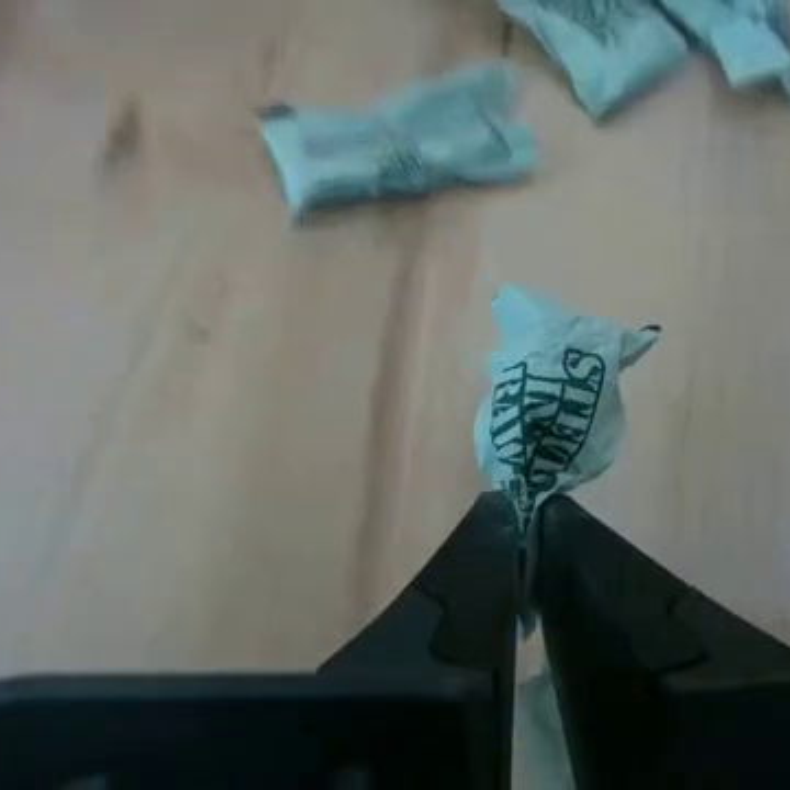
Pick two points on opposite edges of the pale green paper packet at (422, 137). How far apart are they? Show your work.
Actual size ≈ 5.2 cm
Edge pixels: (277, 167), (511, 119)
Size in the image = √((511 - 277)² + (167 - 119)²) = 239 px
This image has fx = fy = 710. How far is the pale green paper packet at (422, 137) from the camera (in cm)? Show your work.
Depth = focal length · actual size / size in the image = 710 · 5.2 / 239 = 15.4 cm
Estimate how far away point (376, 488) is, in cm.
13.4
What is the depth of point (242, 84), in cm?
16.4
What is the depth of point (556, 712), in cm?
12.0
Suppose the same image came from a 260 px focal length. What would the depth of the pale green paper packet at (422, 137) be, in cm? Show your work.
Depth = focal length · actual size / size in the image = 260 · 5.2 / 239 = 5.7 cm
